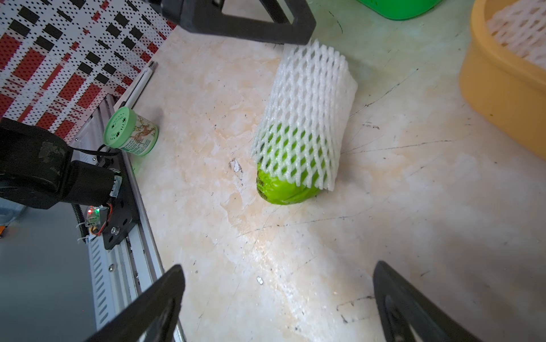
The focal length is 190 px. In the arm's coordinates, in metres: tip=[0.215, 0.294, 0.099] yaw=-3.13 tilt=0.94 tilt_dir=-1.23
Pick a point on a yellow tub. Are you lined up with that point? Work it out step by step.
Yellow tub: at (501, 82)
Spot straight below the gripper: (317, 268)
Offset right in the image ≈ 0.134 m
Offset up in the image ≈ 0.101 m
Image right, in the arm's axes = (cos(yaw), sin(yaw)) = (cos(-3.13), sin(-3.13)) = (-1.000, -0.012)
Image up, in the arm's axes = (-sin(yaw), cos(yaw)) = (0.012, -1.000)
Move = offset right × image right + offset up × image up = 0.134 × (-1.000, -0.012) + 0.101 × (0.012, -1.000) = (-0.133, -0.103) m
Goal = tip + move = (0.215, 0.294) + (-0.133, -0.103) = (0.082, 0.191) m
Length of the move = √((-0.133)² + (-0.103)²) = 0.168 m
Lined up (within 0.02 m)? 0.168 ≥ 0.02, so no
